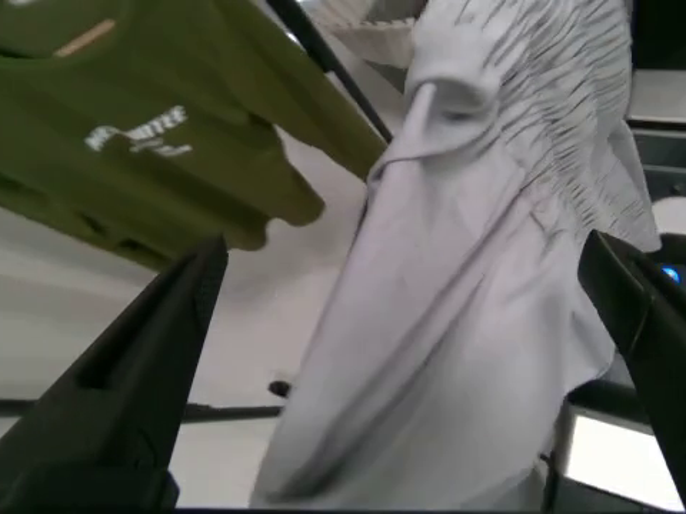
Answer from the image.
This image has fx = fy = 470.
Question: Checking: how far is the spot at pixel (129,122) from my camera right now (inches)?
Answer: roughly 23.9 inches

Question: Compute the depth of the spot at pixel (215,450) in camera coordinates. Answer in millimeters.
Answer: roughly 1378 millimeters

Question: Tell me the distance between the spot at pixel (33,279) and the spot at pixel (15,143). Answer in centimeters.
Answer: roughly 74.3 centimeters

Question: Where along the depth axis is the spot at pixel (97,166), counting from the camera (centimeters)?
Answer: roughly 65.6 centimeters

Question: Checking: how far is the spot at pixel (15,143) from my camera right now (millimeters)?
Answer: roughly 591 millimeters

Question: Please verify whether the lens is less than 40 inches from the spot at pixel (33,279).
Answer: no

